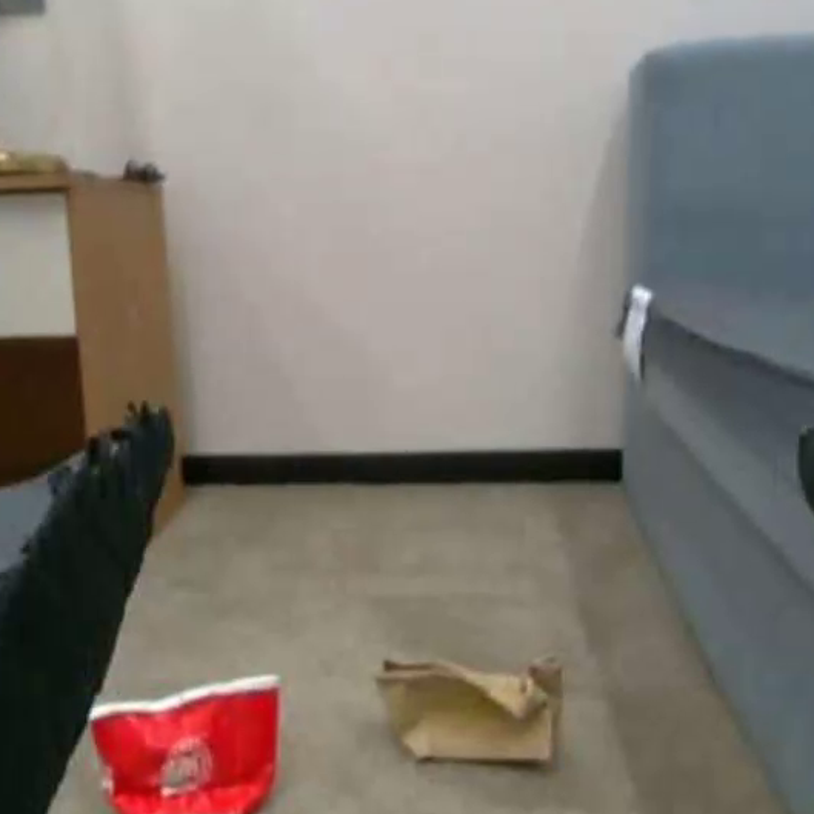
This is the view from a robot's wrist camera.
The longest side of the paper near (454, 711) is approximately 6.7 inches.
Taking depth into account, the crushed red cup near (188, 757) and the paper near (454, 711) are 10.0 inches apart.
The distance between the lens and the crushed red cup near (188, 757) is 26.2 inches.
